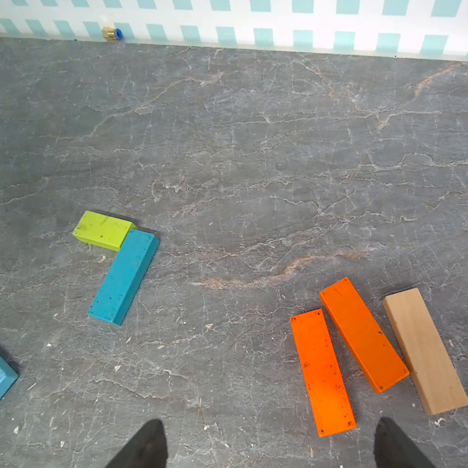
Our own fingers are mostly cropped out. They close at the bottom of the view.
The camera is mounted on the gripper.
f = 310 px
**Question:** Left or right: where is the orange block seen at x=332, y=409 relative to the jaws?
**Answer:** Relative to my fingers, the orange block seen at x=332, y=409 is on my right.

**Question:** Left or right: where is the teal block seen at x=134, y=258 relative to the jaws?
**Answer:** Relative to my fingers, the teal block seen at x=134, y=258 is on my left.

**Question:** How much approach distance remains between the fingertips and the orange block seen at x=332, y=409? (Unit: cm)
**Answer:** Along the tool axis, the orange block seen at x=332, y=409 sits beyond the tool tip by 10.7 cm.

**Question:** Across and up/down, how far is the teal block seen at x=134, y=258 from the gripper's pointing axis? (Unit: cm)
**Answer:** To center the teal block seen at x=134, y=258 on the tool axis, the gripper moves 14.0 cm to the left and 4.6 cm down.

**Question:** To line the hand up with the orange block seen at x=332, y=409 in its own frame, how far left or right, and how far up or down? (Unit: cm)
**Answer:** In the gripper frame, pointing the fingers straight at the orange block seen at x=332, y=409 calls for a shift of 4.6 cm to the right and 11.1 cm down.

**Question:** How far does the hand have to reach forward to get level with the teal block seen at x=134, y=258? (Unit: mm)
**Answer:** The axial distance from the jaws to the teal block seen at x=134, y=258 is 222 mm.

